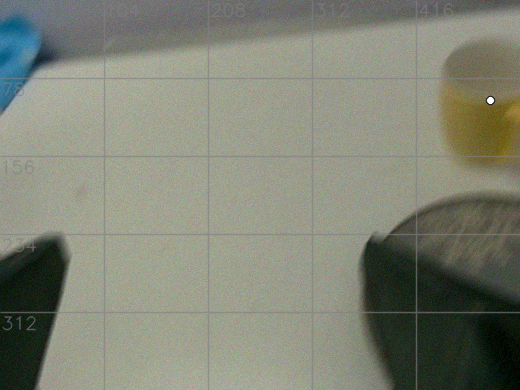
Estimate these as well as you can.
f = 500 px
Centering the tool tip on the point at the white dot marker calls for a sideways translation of 0.229 m right.
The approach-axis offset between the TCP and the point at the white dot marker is 0.234 m.
